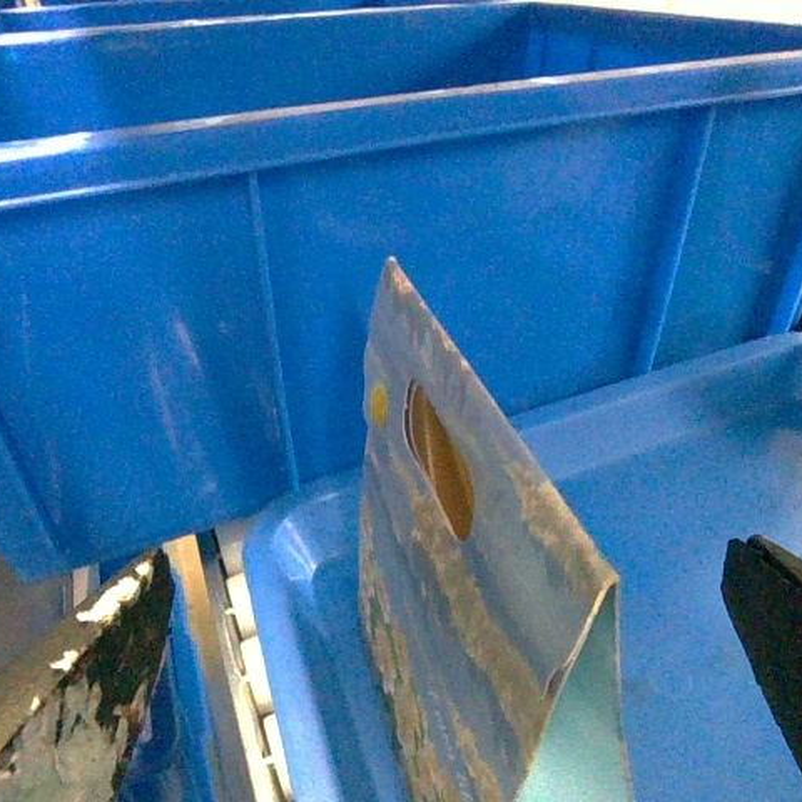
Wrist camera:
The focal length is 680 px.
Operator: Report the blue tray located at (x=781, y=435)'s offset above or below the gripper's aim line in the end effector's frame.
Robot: 119 mm down.
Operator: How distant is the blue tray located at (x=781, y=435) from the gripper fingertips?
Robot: Approximately 320 mm.
